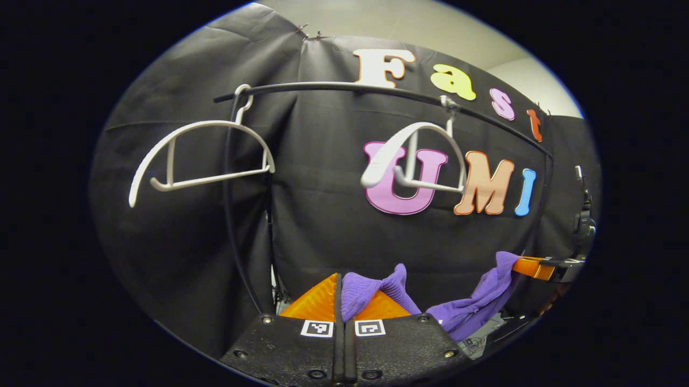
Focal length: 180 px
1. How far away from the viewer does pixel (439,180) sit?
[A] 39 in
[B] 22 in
[B] 22 in
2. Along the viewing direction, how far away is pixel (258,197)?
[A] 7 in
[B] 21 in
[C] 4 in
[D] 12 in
[B] 21 in
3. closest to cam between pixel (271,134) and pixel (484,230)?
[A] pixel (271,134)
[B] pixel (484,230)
[A] pixel (271,134)
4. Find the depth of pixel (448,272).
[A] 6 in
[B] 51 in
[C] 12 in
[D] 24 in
[D] 24 in
